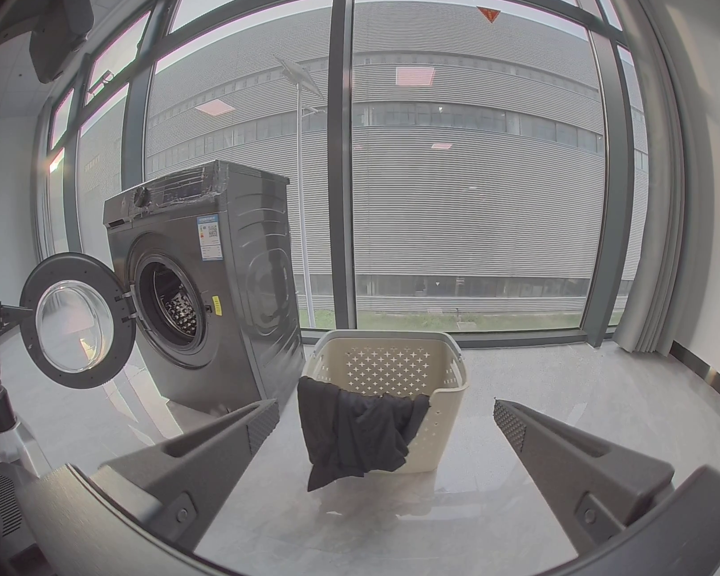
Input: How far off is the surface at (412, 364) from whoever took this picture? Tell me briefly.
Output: The range from the camera to the surface at (412, 364) is 0.694m.
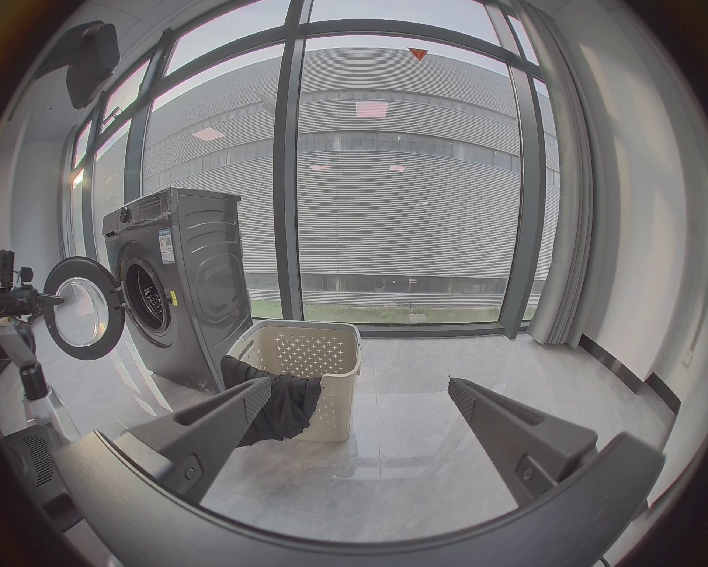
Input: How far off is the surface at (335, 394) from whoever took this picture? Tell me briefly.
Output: The range from the camera to the surface at (335, 394) is 0.453m.
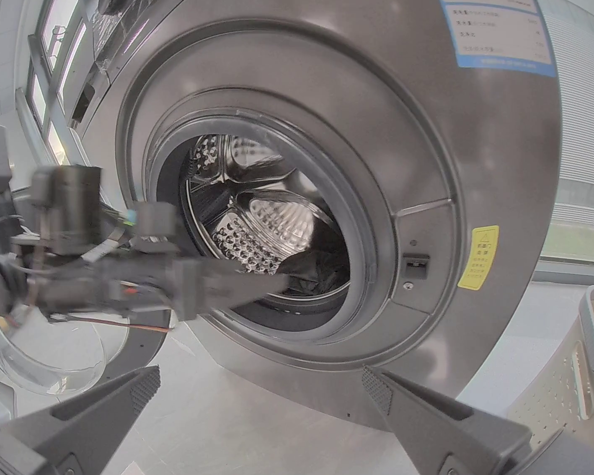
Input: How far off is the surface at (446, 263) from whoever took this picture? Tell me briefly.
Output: The range from the camera to the surface at (446, 263) is 0.155m.
